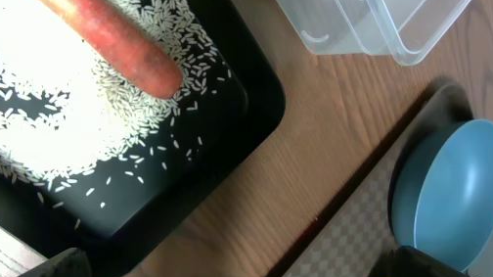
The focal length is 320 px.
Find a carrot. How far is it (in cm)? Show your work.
Position in the image: (95, 19)
Edges: (87, 41), (117, 8)
Span in the image = sqrt((117 - 87)**2 + (41 - 8)**2) = 45 px
True span ~ 2.7 cm
Depth = focal length * true span / span in the image = 320 * 2.7 / 45 = 19.2 cm
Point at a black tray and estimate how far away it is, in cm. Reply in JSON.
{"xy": [116, 240], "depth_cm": 23.0}
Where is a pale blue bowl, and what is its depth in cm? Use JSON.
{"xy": [451, 182], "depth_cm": 43.1}
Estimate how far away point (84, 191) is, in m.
0.218
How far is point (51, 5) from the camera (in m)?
0.176
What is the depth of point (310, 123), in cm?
30.7
